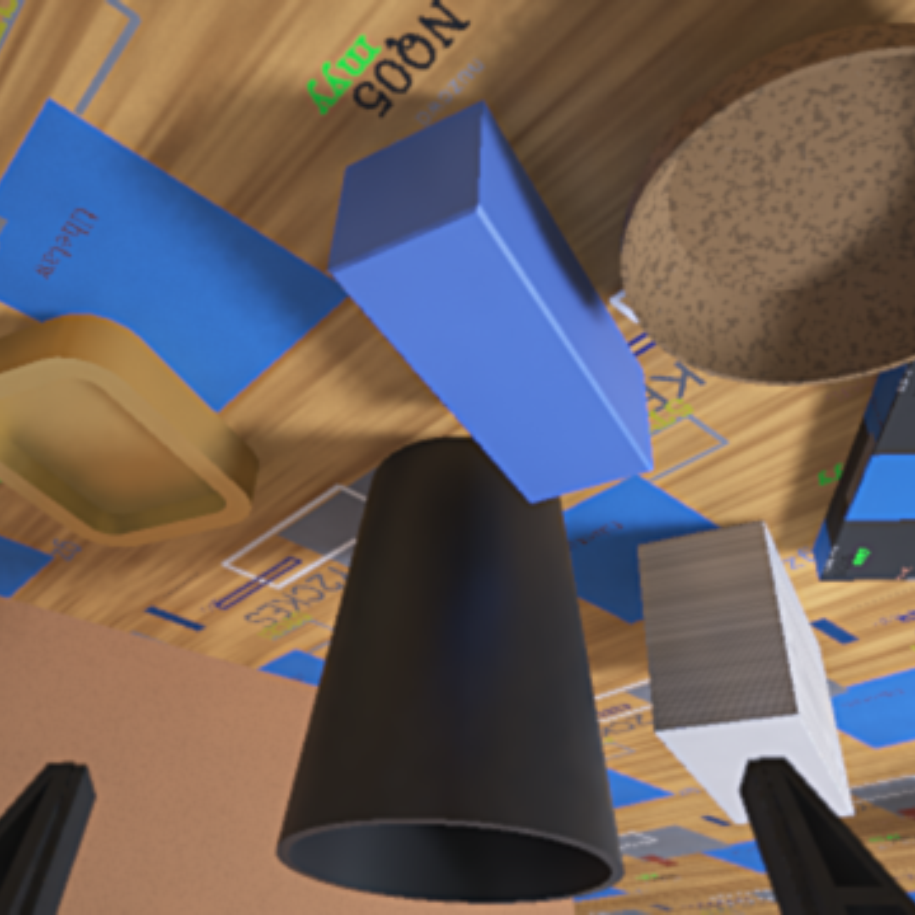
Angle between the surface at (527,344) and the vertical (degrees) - 90°
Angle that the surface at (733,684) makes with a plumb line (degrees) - 0°
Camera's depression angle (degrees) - 36°
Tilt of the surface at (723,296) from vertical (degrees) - 47°
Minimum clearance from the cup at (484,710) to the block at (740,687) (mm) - 28 millimetres
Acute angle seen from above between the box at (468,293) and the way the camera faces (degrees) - 31°
